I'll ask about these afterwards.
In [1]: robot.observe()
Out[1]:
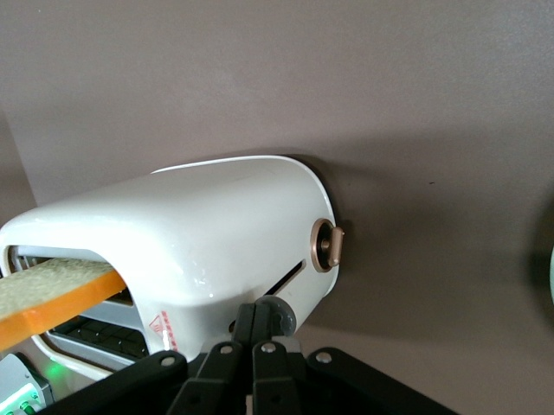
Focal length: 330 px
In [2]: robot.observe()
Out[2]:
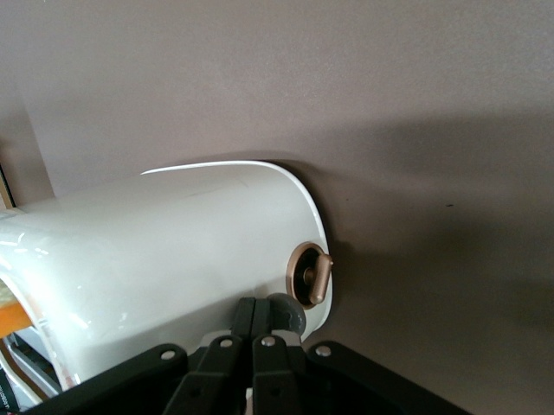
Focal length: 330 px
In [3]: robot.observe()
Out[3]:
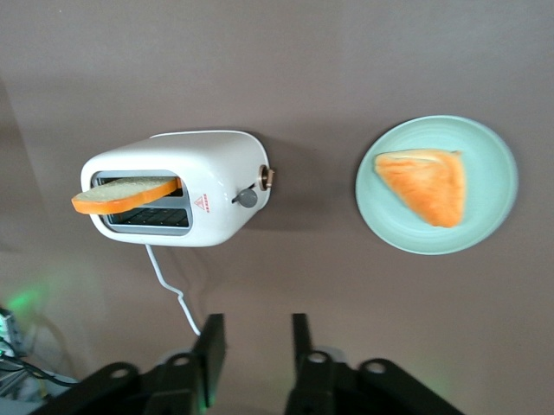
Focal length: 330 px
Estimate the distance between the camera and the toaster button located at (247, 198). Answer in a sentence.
It's 40.5 centimetres away.
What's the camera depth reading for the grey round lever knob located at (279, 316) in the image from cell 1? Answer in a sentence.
The camera is 14.9 centimetres from the grey round lever knob located at (279, 316) in the image from cell 1.
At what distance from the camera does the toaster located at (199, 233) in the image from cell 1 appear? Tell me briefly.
About 16.0 centimetres from the camera.
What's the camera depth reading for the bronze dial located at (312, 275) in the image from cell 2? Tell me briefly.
Maybe 19.0 centimetres.
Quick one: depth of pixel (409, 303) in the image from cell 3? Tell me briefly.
Estimated at 54.2 centimetres.
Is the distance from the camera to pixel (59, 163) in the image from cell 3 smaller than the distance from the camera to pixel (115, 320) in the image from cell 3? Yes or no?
Yes
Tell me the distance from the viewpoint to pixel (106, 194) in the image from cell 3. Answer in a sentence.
It's about 38.9 centimetres away.
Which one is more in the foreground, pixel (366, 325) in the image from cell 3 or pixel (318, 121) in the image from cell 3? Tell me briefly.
Should be pixel (318, 121) in the image from cell 3.
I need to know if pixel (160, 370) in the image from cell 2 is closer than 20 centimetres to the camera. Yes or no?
Yes
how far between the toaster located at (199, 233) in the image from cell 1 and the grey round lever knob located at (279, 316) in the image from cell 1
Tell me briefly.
Looks like 5.4 centimetres.
